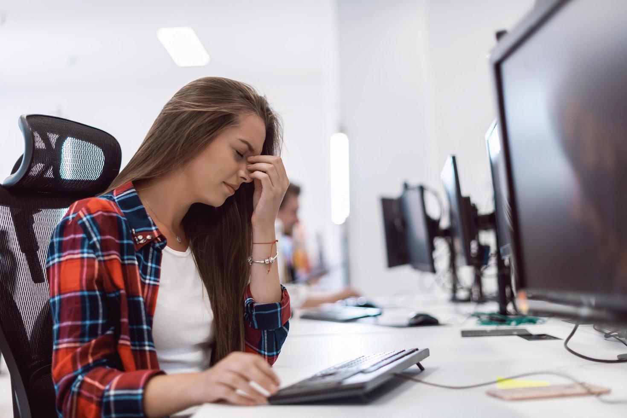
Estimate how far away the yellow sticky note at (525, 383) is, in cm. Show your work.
Edge pixels: (497, 382), (547, 385)
Physical size ≈ 7.0 cm
Size in pixels = √((547 − 497)² + (385 − 382)²) = 50 px
Focal length ≈ 490 px
Depth = focal length × physical size ÷ size in pixels = 490 × 7.0 ÷ 50 = 68.6 cm
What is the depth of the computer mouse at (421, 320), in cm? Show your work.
Edge pixels: (407, 324), (439, 322)
Physical size ≈ 9.7 cm
Size in pixels = √((439 − 407)² + (324 − 322)²) = 32 px
Depth = focal length × physical size ÷ size in pixels = 490 × 9.7 ÷ 32 = 148.5 cm
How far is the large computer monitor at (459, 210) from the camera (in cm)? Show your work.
Edge pixels: (448, 156), (472, 265)
Physical size ≈ 33.5 cm
Size in pixels = √((472 − 448)² + (265 − 156)²) = 112 px
Depth = focal length × physical size ÷ size in pixels = 490 × 33.5 ÷ 112 = 146.6 cm
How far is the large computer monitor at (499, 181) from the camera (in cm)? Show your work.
Edge pixels: (491, 124), (507, 258)
Physical size ≈ 35.2 cm
Size in pixels = √((507 − 491)² + (258 − 124)²) = 135 px
Depth = focal length × physical size ÷ size in pixels = 490 × 35.2 ÷ 135 = 127.8 cm
